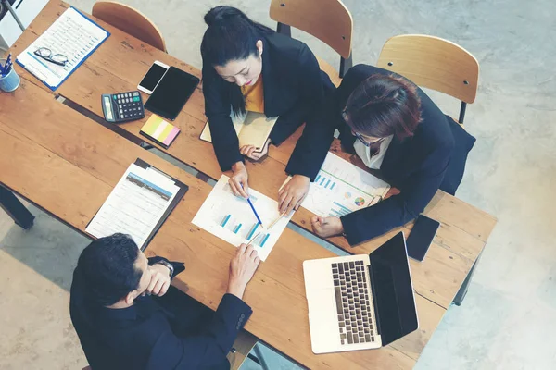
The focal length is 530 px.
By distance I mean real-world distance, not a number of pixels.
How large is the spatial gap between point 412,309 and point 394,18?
2.28m

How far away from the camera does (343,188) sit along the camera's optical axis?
207 centimetres

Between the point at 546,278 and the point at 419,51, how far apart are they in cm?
141

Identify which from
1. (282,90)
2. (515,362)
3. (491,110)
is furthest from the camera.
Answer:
(491,110)

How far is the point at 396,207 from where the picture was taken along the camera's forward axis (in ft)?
6.40

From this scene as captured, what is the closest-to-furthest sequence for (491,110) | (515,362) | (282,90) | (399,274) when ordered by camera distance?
(399,274)
(282,90)
(515,362)
(491,110)

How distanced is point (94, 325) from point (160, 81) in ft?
3.49

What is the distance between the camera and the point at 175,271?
1.89 meters

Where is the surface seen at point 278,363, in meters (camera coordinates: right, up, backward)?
(0.00, -0.89, -2.61)

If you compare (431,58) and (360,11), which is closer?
(431,58)

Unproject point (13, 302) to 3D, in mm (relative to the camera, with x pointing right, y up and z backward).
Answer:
(-1376, -610, -2734)

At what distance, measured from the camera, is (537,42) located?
3.25m

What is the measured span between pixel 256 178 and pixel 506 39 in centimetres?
211

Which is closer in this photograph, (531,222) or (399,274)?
(399,274)

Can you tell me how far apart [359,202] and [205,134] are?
68cm

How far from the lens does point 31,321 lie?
8.86 feet

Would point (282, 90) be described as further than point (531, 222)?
No

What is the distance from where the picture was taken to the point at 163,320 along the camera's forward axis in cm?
177

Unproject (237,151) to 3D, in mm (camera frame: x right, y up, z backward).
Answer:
(-159, 133, -2068)

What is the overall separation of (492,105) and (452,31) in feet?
1.86

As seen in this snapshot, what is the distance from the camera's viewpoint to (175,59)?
231 cm

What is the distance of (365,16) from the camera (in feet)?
11.1

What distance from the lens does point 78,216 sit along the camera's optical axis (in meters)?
2.03
